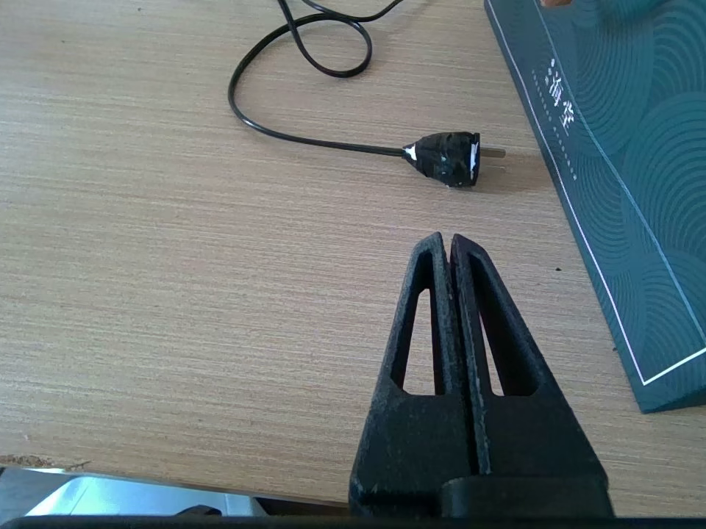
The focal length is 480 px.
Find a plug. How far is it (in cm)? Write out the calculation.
Position in the image: (446, 153)
Edges: (453, 132), (453, 186)
Size in the image = 186 - 132 = 54 px
True size ≈ 2.9 cm
Depth = focal length × true size / size in the image = 480 × 2.9 / 54 = 25.8 cm
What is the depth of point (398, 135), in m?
0.29
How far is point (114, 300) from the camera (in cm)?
23.9
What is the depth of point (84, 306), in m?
0.24
